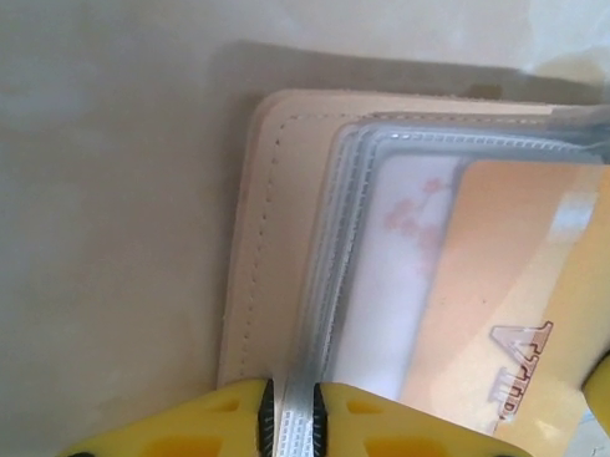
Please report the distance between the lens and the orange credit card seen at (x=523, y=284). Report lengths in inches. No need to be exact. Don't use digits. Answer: four inches
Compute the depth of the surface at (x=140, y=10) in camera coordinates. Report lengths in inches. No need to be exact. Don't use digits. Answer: two inches
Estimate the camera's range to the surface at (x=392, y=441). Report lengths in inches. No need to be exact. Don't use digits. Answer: three inches
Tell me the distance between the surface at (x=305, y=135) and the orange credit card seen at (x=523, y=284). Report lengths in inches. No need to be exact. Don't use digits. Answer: two inches
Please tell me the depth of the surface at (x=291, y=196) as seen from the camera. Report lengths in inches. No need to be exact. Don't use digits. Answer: three inches
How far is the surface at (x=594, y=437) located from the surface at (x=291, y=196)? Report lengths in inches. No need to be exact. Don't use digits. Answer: eight inches
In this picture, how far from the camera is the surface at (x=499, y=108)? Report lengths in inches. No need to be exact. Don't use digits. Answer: three inches
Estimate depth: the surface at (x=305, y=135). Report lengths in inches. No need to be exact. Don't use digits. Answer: three inches
